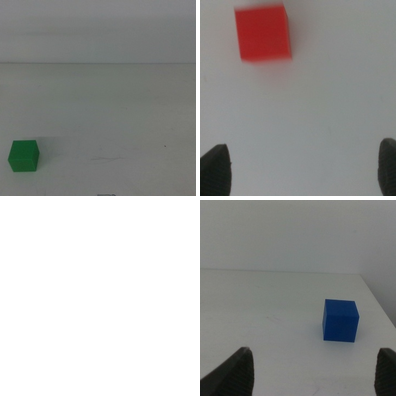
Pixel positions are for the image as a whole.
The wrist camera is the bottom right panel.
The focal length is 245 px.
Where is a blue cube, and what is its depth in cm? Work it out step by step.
Pixel: (340, 319)
Endpoints: (339, 341), (342, 300)
Size in the image = sqrt((342 - 339)^2 + (341 - 300)^2) = 41 px
Real size: about 6.7 cm
Depth = focal length * real size / size in the image = 245 * 6.7 / 41 = 40.0 cm
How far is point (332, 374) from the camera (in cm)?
32.9
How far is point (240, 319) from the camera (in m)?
0.435
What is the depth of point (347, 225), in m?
0.600
